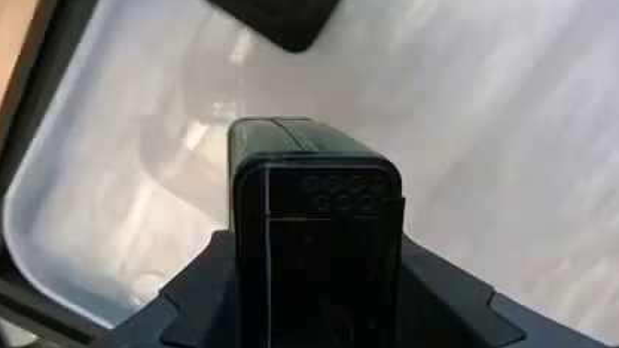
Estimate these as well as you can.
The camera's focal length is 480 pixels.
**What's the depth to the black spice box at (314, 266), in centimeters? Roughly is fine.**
9 cm

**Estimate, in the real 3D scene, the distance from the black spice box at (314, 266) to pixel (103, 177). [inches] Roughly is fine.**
6 in

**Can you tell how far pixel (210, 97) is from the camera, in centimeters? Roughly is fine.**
20 cm

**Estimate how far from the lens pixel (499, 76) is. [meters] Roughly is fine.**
0.20 m

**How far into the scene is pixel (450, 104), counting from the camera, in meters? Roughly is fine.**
0.20 m

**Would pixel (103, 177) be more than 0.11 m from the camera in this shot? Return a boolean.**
True

